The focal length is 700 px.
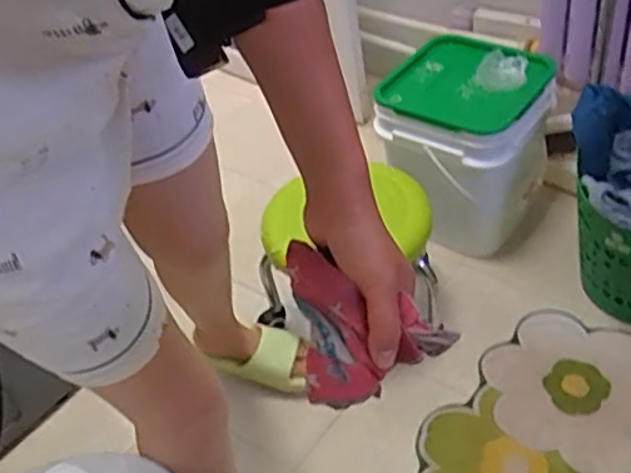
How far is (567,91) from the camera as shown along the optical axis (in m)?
1.508

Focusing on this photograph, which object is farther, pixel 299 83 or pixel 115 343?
pixel 115 343

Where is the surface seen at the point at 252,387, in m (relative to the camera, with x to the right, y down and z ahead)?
(-0.119, 0.288, 1.345)

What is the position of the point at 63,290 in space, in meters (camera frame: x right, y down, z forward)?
(-0.208, 0.046, 0.611)

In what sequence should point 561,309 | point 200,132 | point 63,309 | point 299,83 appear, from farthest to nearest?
point 561,309 → point 200,132 → point 63,309 → point 299,83

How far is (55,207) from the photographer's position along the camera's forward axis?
1.865ft

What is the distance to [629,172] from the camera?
4.016ft

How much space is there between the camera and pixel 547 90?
1.321 m

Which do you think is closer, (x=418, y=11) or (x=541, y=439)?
(x=541, y=439)

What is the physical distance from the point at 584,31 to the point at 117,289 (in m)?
1.175

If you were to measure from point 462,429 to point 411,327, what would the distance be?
77.9cm

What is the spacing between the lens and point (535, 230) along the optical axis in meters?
1.477

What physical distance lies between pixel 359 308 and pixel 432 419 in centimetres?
80.6

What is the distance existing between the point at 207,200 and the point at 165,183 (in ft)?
0.198

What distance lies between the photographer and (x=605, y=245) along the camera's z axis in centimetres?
119.0

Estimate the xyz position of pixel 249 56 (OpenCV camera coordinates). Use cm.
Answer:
(-4.3, -12.0, 48.9)

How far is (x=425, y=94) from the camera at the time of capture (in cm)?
139.8

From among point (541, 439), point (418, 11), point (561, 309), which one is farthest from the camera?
point (418, 11)

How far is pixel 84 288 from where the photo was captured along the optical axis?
628 mm

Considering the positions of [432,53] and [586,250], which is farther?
[432,53]

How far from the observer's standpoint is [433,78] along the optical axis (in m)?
1.419

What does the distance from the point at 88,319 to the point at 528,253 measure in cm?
104.1

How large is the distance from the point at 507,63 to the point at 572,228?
368mm
